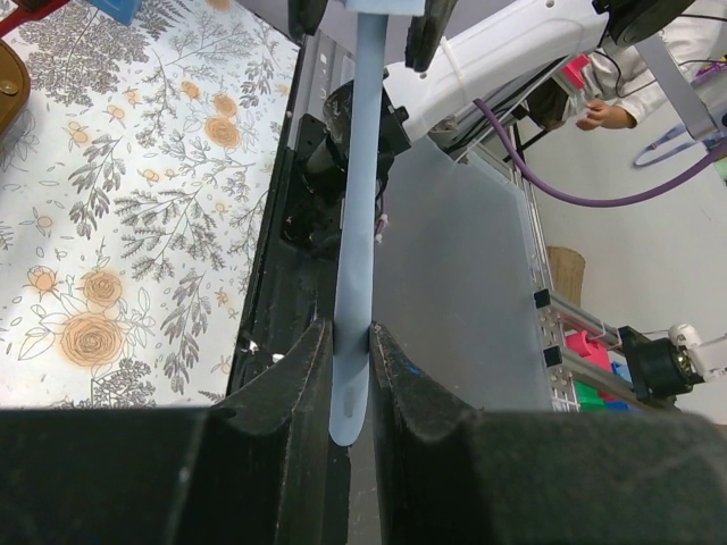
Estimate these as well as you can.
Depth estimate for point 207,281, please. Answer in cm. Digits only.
39.8
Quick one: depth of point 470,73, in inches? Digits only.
15.9
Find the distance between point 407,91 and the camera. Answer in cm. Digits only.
41.4
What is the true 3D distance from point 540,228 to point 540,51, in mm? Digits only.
581
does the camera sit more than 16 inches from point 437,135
Yes
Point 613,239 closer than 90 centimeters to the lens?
No
